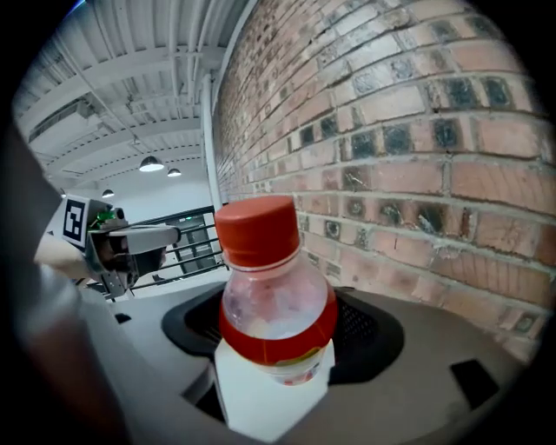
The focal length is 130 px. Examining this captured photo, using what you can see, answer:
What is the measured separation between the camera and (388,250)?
19.6cm

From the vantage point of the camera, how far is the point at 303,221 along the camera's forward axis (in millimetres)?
401

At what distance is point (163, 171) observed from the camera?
4105mm

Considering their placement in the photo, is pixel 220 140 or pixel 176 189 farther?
pixel 176 189

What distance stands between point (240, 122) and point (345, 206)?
810 mm

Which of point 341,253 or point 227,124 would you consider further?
point 227,124

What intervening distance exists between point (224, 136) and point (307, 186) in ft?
4.019

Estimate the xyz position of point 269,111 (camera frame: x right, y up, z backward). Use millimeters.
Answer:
(-31, 410, -414)

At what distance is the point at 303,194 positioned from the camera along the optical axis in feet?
1.222

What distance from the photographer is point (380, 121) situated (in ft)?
0.512

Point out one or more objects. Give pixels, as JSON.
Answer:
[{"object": "red-capped bottle", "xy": [276, 300]}]

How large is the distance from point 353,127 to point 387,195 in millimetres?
143

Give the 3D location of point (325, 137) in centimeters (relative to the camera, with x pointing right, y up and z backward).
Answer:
(10.9, 18.8, -26.2)

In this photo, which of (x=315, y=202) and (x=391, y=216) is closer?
(x=391, y=216)

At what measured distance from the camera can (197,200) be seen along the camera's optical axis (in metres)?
5.066

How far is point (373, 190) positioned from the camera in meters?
0.205

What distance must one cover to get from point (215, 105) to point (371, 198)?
6.891ft

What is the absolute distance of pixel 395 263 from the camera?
7.29 inches
